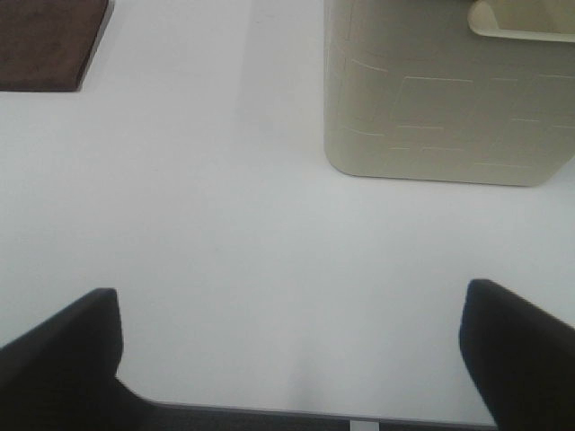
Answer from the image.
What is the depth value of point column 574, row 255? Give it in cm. 38.9 centimeters
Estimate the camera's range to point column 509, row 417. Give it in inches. 3.9 inches
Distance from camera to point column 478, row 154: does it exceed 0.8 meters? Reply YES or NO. NO
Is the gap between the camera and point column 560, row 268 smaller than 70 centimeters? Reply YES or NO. YES
